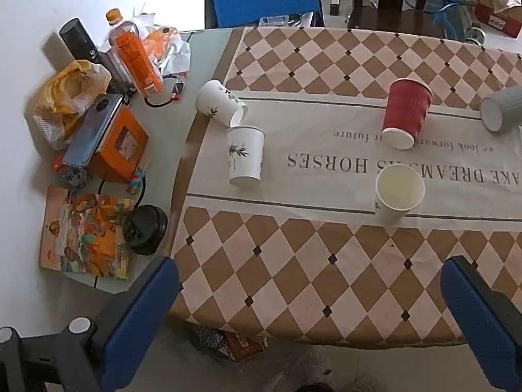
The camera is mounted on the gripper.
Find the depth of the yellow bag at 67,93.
Approximately 47.1 cm

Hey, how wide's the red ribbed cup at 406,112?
Approximately 7.5 cm

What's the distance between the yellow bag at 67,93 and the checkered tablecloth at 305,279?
Approximately 55.5 cm

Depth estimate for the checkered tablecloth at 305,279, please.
Approximately 46.6 cm

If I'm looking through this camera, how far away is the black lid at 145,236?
Approximately 46.5 cm

